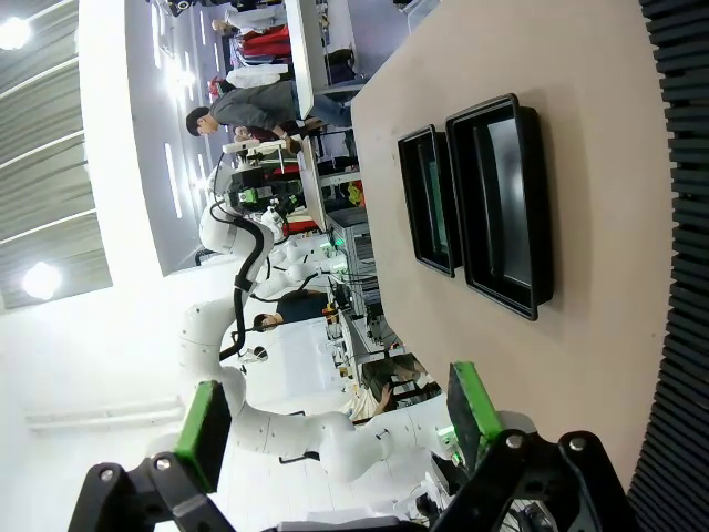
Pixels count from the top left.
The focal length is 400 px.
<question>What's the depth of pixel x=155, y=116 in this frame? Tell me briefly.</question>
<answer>Close to 14.4 feet.</answer>
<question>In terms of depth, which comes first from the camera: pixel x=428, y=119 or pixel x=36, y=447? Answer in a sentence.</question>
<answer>Pixel x=428, y=119 is the nearer one.</answer>
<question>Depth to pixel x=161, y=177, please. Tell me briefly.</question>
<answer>About 14.6 feet.</answer>
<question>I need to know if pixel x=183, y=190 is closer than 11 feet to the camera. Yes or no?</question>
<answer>no</answer>
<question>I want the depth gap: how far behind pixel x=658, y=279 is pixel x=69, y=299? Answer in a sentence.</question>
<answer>That's about 12.4 feet.</answer>
